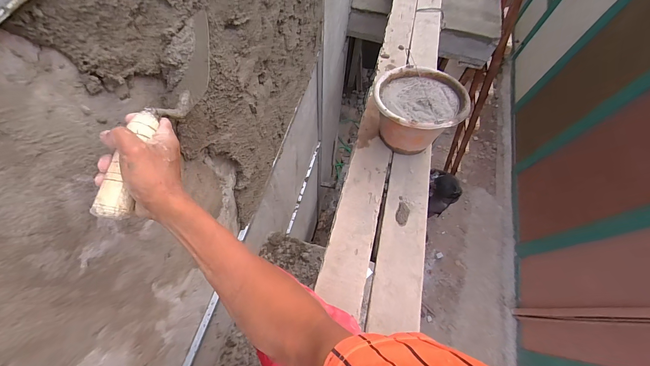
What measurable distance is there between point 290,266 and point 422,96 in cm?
89.8

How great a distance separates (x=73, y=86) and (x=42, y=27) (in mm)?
63

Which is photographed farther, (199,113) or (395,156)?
(395,156)

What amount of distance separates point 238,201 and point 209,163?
0.763ft

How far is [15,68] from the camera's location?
0.240 meters

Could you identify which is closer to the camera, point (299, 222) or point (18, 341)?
point (18, 341)

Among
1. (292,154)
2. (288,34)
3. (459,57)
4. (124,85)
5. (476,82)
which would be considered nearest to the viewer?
(124,85)

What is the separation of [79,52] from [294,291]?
338 millimetres

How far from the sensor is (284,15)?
769mm

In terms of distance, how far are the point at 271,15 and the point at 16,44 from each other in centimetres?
55.1

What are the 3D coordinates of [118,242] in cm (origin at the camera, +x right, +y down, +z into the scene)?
(-31.3, 9.0, 41.4)

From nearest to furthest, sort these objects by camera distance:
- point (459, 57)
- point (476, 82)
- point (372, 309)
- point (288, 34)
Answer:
point (372, 309) → point (288, 34) → point (459, 57) → point (476, 82)

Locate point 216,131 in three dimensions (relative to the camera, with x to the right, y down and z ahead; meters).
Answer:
(-0.226, -0.107, 0.571)

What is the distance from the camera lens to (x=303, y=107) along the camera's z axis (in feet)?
4.533

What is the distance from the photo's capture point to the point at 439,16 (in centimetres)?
132.6

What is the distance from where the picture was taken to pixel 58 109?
0.928 ft

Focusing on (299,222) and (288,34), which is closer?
(288,34)

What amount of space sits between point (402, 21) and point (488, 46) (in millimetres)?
1138

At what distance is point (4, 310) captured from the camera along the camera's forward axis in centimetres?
28.5

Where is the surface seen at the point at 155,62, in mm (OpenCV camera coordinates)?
(-232, -165, 374)

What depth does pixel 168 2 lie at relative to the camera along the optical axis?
0.368 meters

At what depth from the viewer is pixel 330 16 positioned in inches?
56.09

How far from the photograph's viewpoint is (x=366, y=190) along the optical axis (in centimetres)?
78.7
